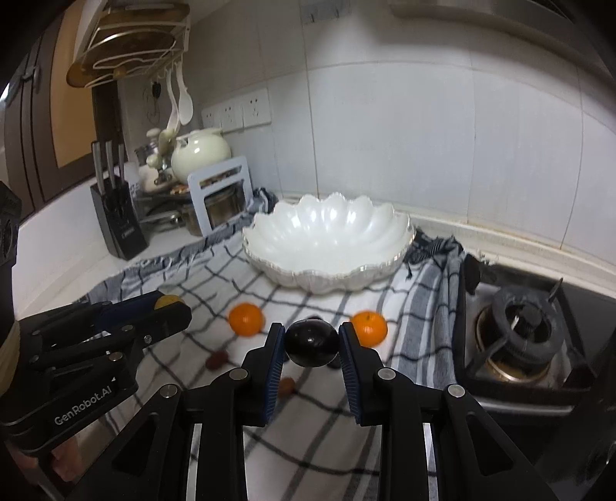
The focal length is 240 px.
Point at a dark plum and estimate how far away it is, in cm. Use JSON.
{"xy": [311, 343], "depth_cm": 11.0}
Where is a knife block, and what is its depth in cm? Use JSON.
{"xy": [117, 219], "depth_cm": 44.6}
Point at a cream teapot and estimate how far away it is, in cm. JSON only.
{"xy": [200, 155], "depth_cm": 46.1}
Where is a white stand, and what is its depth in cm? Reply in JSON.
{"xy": [221, 200], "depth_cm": 52.2}
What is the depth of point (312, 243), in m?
0.452
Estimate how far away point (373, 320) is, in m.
0.246
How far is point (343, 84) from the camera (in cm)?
36.5
